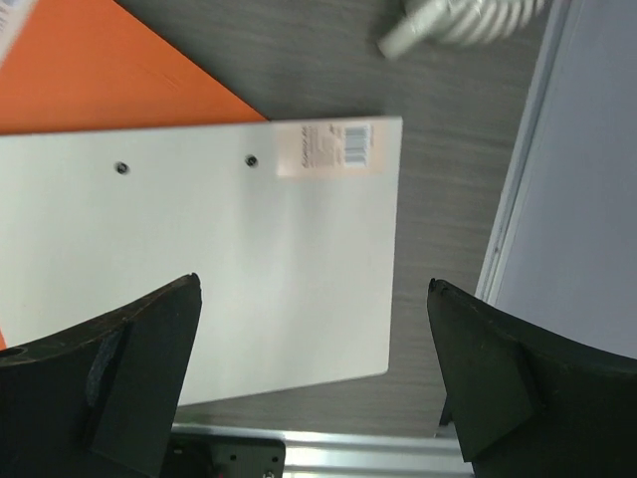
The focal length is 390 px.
what depth is the spot at pixel (25, 96) at
Use cm. Leave out the unit.
Answer:
25.0
Along the viewing direction, how far away is the spot at pixel (510, 139)? Use cm. Leave out the unit.
Answer:
33.4
depth from camera for the spot at pixel (144, 144)
Use cm. Leave out the unit.
Answer:
25.8
how far between the spot at pixel (144, 144) and the spot at pixel (302, 212)
Use cm. Leave out the unit.
Answer:
11.8
I want to know how far the spot at pixel (426, 181) is from the camera. Use cm. Leave out the unit.
Answer:
33.4
Is the distance from the camera to the spot at pixel (506, 406) greater than the distance to the spot at pixel (369, 332)? True or false?
Answer:
False.
